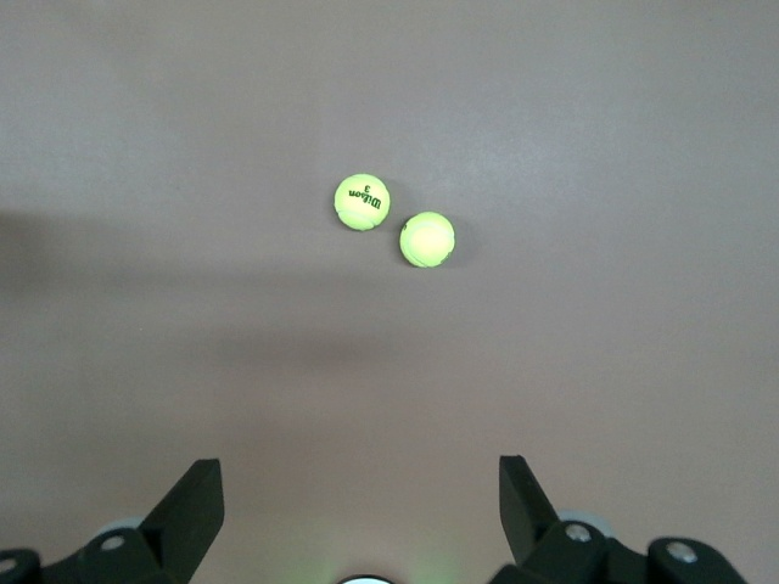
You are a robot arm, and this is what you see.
Q1. How much up or down, in gripper terms, separates the jaws' aim from the yellow-green tennis ball @ (360, 195) in centimeters? Return JSON. Count up as positive.
A1. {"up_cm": 13.0}

Q2. Should the TCP slide left or right to align with the yellow-green tennis ball @ (360, 195)? Return JSON.
A2. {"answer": "left"}

Q3. In gripper-forward terms, how far away is the yellow-green tennis ball @ (360, 195) from the tips in centimeters? Return JSON.
A3. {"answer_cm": 40.9}

